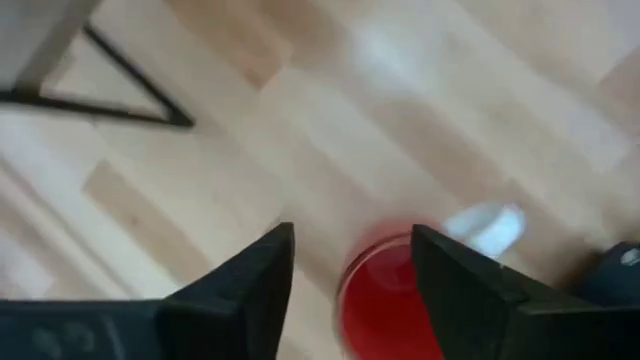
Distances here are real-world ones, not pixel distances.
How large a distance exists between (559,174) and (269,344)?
27.1 cm

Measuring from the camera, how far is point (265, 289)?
0.07 metres

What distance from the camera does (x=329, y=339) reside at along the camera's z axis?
0.29 meters

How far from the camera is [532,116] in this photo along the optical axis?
252 millimetres

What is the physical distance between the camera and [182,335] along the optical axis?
3.9 cm

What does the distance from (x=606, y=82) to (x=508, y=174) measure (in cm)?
9.6

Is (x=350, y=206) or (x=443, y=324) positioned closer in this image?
(x=443, y=324)

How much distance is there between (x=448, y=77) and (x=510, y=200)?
110 millimetres

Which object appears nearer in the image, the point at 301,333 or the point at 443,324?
the point at 443,324

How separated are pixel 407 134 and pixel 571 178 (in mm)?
131

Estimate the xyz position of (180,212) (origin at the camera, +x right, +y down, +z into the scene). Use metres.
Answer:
(-0.123, 0.029, 0.290)

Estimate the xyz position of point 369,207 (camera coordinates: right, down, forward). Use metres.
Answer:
(0.042, 0.023, 0.273)

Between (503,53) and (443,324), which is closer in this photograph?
(443,324)

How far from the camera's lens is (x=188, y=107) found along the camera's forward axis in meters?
0.28

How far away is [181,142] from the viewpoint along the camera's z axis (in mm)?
284

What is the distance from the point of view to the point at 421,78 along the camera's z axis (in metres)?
0.26

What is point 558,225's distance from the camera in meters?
0.26
